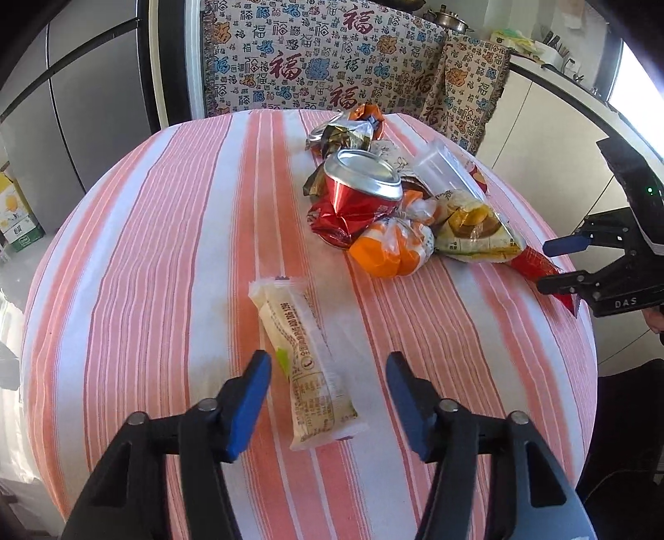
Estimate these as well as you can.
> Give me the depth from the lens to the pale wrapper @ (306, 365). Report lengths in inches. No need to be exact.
5
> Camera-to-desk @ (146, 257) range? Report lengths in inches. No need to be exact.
6
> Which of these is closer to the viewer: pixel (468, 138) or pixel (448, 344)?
pixel (448, 344)
